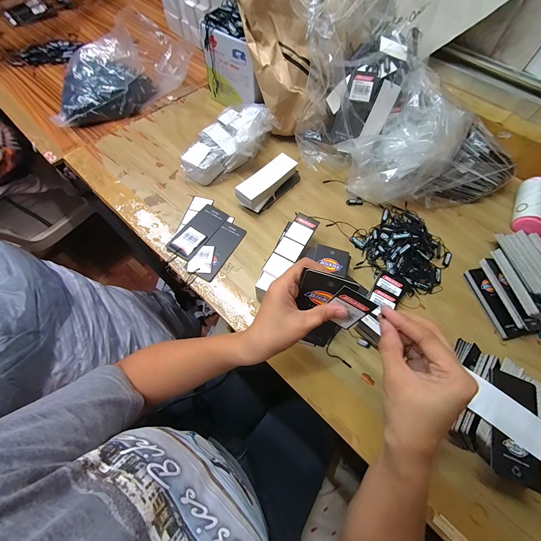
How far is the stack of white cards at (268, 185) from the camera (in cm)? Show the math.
Edge pixels: (289, 156), (242, 205)
True size ≈ 12.2 cm
Size in pixels = √((289 − 242)² + (205 − 156)²) = 68 px
Focal length ≈ 250 px
Depth = focal length × true size / size in pixels = 250 × 12.2 / 68 = 44.9 cm
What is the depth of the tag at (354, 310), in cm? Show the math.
Edge pixels: (333, 322), (362, 294)
True size ≈ 3.9 cm
Size in pixels = √((362 − 333)² + (322 − 294)²) = 40 px
Depth = focal length × true size / size in pixels = 250 × 3.9 / 40 = 24.4 cm
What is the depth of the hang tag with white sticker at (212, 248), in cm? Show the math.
Edge pixels: (235, 224), (196, 276)
True size ≈ 10.4 cm
Size in pixels = √((235 − 196)² + (276 − 224)²) = 65 px
Depth = focal length × true size / size in pixels = 250 × 10.4 / 65 = 40.0 cm
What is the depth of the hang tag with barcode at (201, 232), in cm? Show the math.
Edge pixels: (218, 209), (174, 254)
True size ≈ 10.5 cm
Size in pixels = √((218 − 174)² + (254 − 209)²) = 63 px
Depth = focal length × true size / size in pixels = 250 × 10.5 / 63 = 41.7 cm
